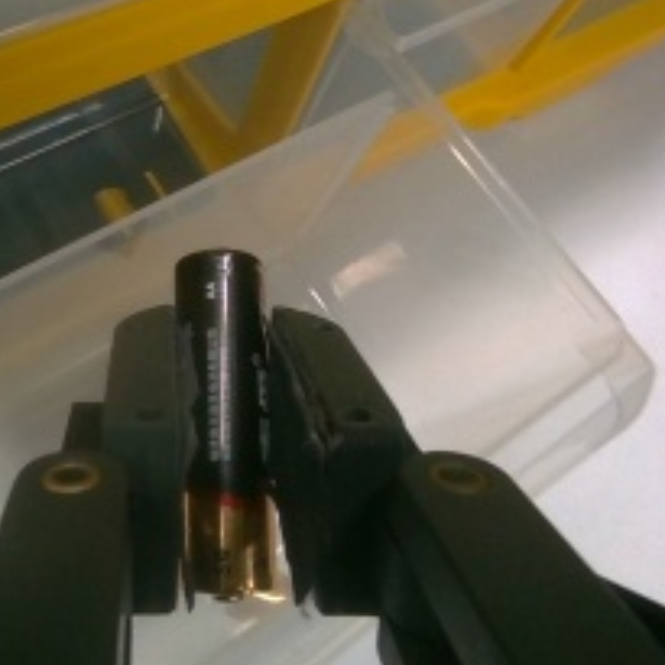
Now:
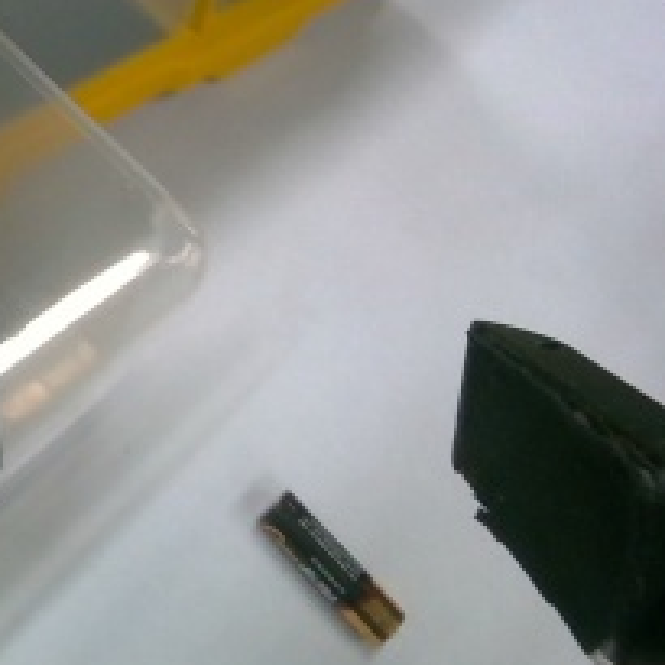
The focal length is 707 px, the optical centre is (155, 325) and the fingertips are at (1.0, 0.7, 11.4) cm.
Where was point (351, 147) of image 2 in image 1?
[650, 210]
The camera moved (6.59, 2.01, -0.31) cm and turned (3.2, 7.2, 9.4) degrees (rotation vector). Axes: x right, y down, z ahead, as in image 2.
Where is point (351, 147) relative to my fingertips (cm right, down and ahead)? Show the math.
In image 1: (650, 210)
Lens distortion: small
With the camera's turn undone = (650, 210) rotated by (-3.2, -7.2, -9.4) degrees = (504, 191)
Disparity in x = 504 - 351 = 153 px
Pixels from centre = 504 - 155 = 349 px
Depth = (focal length * move right - pixels from centre * move ahead) / disparity = (707 * 6.59 - 349 * (-0.31)) / 153 = (4659.13 - (-108.19)) / 153 = 4767.32 / 153 = 31.2 cm
Right of the camera = (x - centre x) * depth / focal length = (351 - 155) * 31.2 / 707 = 8.6 cm
Down from the camera = (y - centre y) * depth / focal length = (147 - 325) * 31.2 / 707 = -7.9 cm
Offset = (right, down, depth) - fingertips = (8.6, -7.9, 31.2) - (1.0, 0.7, 11.4) = (7.6, -8.6, 19.8) cm
If I closed now, would that point be between the fingertips? no
